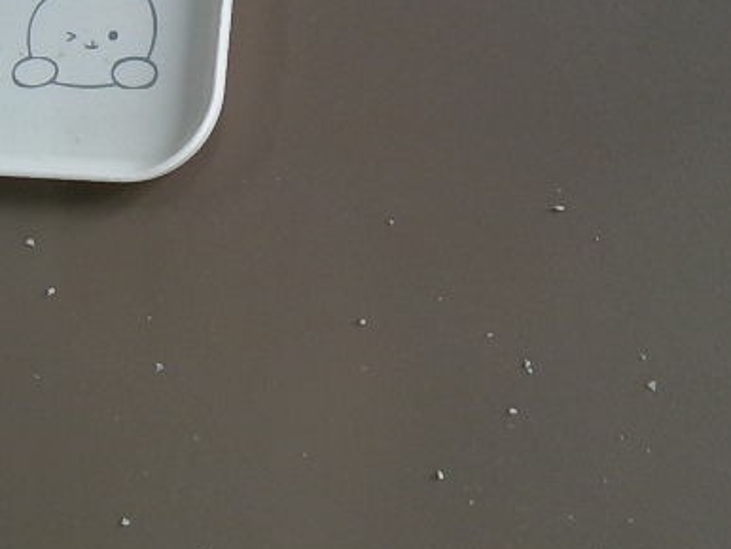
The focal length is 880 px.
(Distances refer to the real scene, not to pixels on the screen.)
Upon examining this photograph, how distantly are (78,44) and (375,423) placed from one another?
177mm

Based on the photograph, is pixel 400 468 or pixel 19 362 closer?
pixel 400 468

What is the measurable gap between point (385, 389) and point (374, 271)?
3.9 centimetres

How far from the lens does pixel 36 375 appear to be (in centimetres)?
31.5

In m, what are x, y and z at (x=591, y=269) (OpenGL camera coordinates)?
(0.070, 0.002, -0.283)

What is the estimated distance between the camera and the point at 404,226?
0.294 meters

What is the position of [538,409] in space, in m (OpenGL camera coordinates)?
(0.054, -0.042, -0.284)

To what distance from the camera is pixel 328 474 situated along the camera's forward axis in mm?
295

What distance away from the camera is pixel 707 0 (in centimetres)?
28.1

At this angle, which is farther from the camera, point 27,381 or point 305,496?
point 27,381

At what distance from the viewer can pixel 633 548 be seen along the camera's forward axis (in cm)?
27.8

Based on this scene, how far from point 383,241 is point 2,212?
0.146m

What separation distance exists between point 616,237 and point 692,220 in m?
0.022

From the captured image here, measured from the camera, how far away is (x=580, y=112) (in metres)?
0.286

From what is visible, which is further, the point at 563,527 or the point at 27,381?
the point at 27,381

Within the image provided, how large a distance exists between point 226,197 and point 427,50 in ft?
0.281

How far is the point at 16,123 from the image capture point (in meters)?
0.320

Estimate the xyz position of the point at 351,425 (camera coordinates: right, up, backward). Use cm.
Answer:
(-0.5, -5.0, -29.4)

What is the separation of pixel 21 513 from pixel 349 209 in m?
0.163

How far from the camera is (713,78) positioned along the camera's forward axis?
0.280m

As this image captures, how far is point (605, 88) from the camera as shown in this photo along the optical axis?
0.935 ft
